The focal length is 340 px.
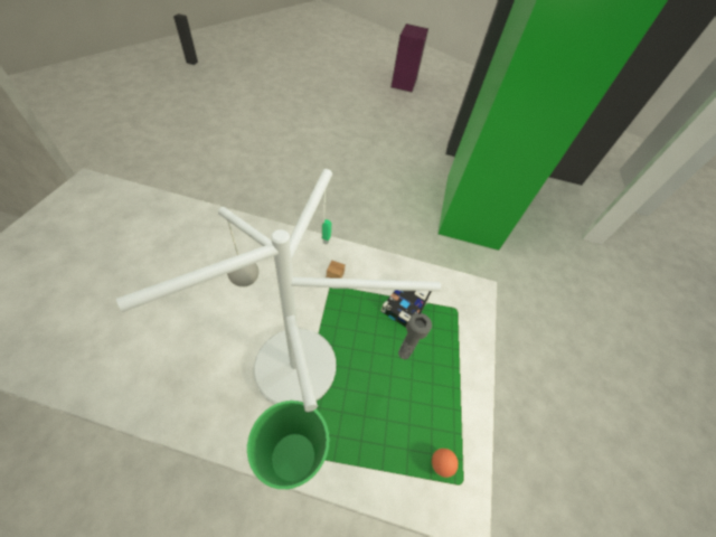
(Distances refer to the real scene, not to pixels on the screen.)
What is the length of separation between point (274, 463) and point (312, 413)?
111 millimetres

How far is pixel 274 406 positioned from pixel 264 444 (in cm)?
6.3

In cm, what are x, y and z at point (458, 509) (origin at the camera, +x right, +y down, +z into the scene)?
(15.3, 36.9, 52.6)

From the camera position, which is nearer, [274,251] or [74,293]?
[274,251]

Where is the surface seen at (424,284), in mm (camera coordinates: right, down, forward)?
(79, 19, 408)

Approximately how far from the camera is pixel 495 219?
167.1 centimetres

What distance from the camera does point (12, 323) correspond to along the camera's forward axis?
62.6cm

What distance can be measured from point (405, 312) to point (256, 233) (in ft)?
1.32

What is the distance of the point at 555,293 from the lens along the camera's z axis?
1688 millimetres

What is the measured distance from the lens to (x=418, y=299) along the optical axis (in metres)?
0.72

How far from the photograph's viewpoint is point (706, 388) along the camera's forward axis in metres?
1.46

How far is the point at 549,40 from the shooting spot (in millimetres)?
1086

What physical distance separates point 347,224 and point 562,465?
4.476 ft

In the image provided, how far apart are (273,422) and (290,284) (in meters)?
0.16

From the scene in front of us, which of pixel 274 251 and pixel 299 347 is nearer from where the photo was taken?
pixel 274 251

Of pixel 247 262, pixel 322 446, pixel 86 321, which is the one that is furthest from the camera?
pixel 86 321

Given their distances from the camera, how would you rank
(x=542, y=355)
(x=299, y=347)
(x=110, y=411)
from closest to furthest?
(x=299, y=347) < (x=110, y=411) < (x=542, y=355)

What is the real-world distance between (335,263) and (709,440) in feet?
5.50

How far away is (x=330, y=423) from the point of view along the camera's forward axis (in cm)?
58.0

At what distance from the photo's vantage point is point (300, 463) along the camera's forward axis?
44.1cm

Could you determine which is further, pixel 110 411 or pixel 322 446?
pixel 110 411

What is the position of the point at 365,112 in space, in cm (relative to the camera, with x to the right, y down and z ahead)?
(5.3, -114.8, 252.3)

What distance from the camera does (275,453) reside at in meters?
0.45
